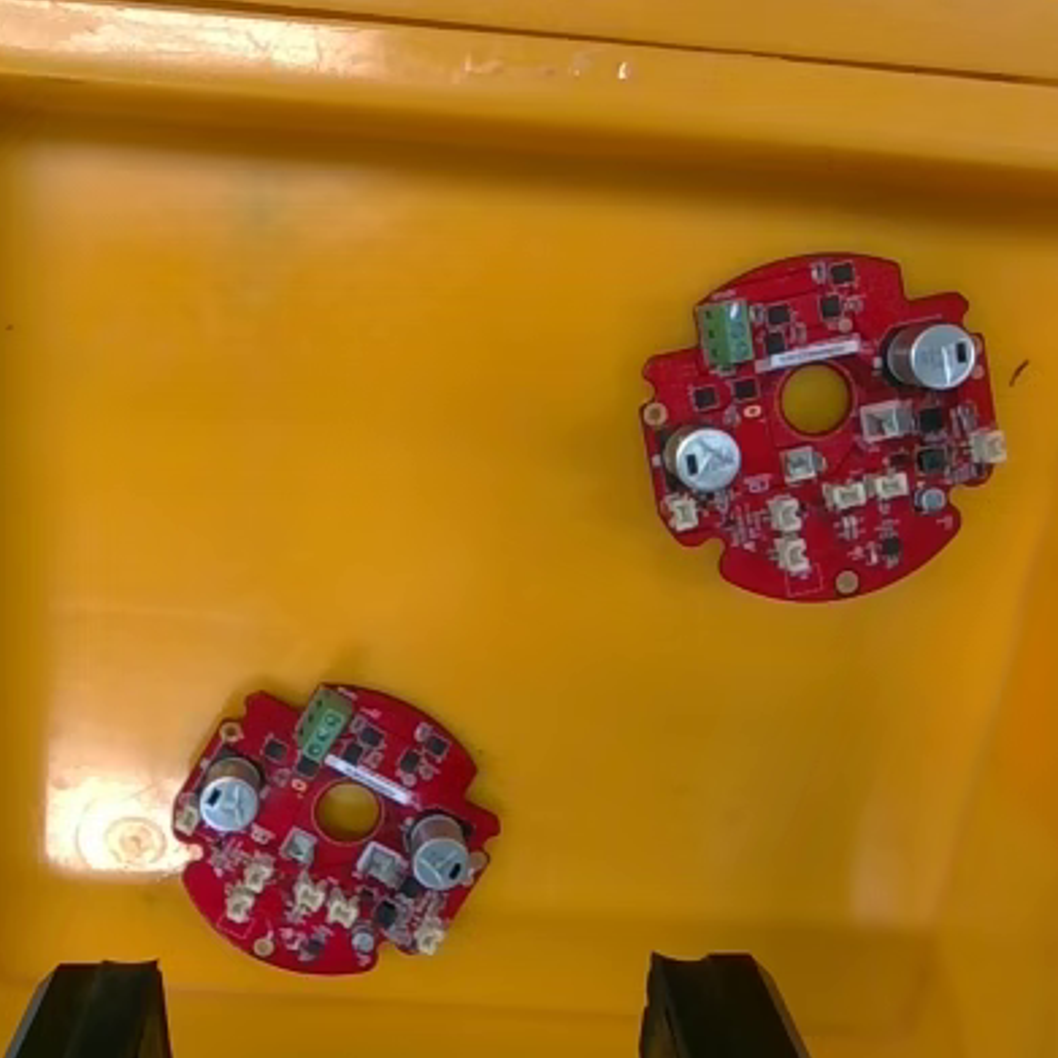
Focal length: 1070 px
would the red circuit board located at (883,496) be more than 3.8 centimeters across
yes
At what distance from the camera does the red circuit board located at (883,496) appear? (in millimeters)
279 millimeters
